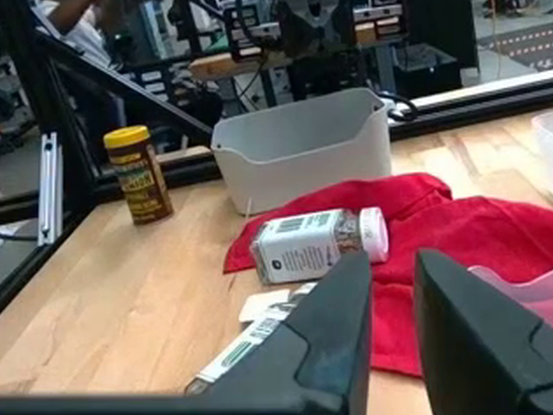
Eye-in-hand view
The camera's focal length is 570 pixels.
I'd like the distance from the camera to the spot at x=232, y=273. 51.7 centimeters
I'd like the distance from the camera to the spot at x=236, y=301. 47.1 centimeters
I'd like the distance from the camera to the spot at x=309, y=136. 70.8 centimeters
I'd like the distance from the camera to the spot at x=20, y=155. 410.0 centimeters
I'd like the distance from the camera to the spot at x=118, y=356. 44.5 centimeters
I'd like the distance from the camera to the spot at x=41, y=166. 75.2 centimeters
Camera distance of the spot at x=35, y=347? 49.0 centimeters
